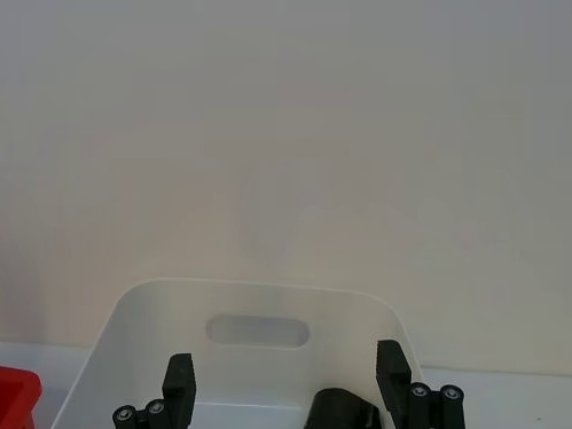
What's the depth of the black roll at 341,423 in this frame? (in centimetres) Reply in plain English. Answer: The black roll at 341,423 sits about 32.1 centimetres away.
What's the depth of the surface at 169,95 in this frame? (in centimetres) Reply in plain English. Answer: The surface at 169,95 sits about 30.2 centimetres away.
What's the depth of the surface at 391,169 in this frame? (in centimetres) Reply in plain English. Answer: The surface at 391,169 sits about 33.3 centimetres away.
What's the depth of the surface at 567,171 in this frame? (in centimetres) Reply in plain English. Answer: The surface at 567,171 sits about 33.7 centimetres away.
What's the depth of the surface at 526,129 in this frame? (in centimetres) Reply in plain English. Answer: The surface at 526,129 sits about 32.0 centimetres away.
What's the depth of the surface at 281,304 in this frame? (in centimetres) Reply in plain English. Answer: The surface at 281,304 sits about 33.3 centimetres away.
Estimate how far from the lens the surface at 41,161 is. (in centimetres) Reply in plain English. Answer: It's 32.3 centimetres away.
